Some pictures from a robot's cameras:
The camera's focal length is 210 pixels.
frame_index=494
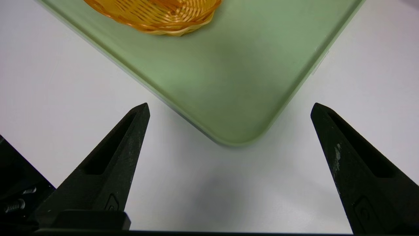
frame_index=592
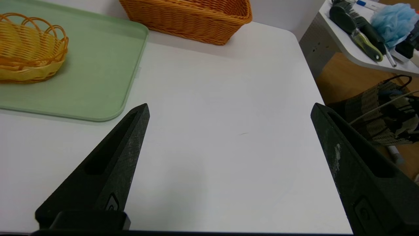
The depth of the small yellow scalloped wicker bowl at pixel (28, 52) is 33.6 centimeters.
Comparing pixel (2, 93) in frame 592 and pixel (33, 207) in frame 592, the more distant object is pixel (2, 93) in frame 592.
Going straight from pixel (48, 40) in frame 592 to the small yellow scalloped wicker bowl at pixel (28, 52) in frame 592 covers 3.5 centimeters.
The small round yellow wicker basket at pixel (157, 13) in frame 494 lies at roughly 22.3 centimeters from the camera.
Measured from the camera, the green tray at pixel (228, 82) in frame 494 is 21.6 centimeters away.
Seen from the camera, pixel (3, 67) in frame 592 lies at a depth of 26.9 centimeters.
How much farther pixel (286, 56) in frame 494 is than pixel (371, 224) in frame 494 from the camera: 14.6 centimeters.
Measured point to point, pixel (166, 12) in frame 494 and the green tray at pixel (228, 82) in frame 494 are 9.9 centimeters apart.
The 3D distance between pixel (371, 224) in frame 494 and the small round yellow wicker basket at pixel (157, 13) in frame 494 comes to 23.9 centimeters.
